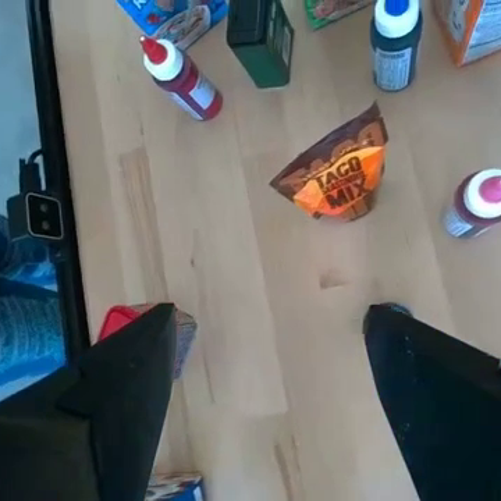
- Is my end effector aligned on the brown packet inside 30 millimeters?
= no
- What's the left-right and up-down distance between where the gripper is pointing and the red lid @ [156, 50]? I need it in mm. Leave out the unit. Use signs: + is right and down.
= -68, -75
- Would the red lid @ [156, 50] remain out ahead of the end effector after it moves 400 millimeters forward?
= no
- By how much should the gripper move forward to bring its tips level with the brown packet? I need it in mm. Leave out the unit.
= 220
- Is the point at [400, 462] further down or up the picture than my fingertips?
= down
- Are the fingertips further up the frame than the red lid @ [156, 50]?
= no
